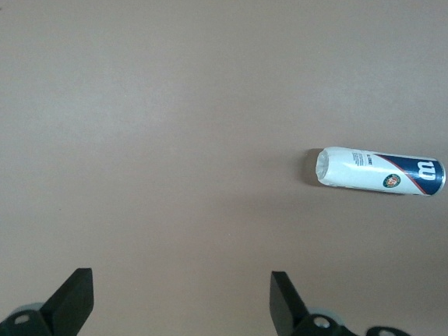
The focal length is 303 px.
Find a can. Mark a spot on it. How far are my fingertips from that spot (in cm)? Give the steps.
Where the fingertips would meet: pixel (182, 288), depth ≈ 16.4 cm
Can: pixel (379, 171), depth ≈ 54.3 cm
Ahead = object depth - fingertip depth = 54.3 - 16.4 = 37.9 cm
Right of the fingertips ≈ 33.4 cm
Down from the fingertips ≈ -6.8 cm
Total distance = sqrt(ahead^2 + right^2 + down^2) = sqrt(37.9^2 + 33.4^2 + (-6.8)^2) = 51.0 cm
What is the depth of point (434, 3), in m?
0.572
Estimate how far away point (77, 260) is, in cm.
64.9
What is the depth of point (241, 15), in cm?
57.6
